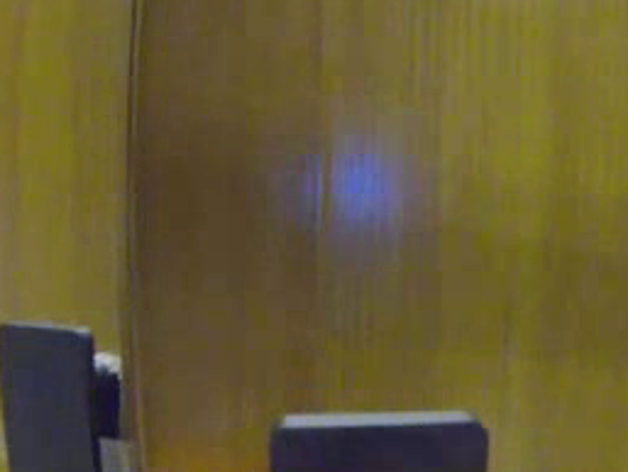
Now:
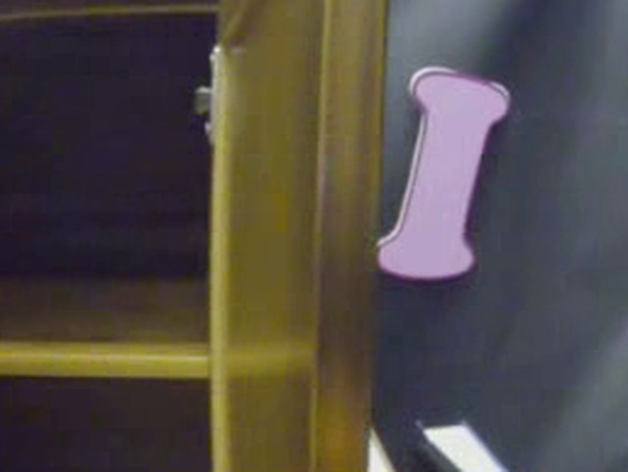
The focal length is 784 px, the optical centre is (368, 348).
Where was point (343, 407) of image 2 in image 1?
moved
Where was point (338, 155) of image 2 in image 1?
moved
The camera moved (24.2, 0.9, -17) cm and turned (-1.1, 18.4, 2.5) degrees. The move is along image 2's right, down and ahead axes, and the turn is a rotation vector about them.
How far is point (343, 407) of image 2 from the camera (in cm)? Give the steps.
In image 1: it moved, so can't triangulate
Depth: about 13.4 cm
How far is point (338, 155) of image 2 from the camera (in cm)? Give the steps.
In image 1: it moved, so can't triangulate
Depth: about 12.4 cm
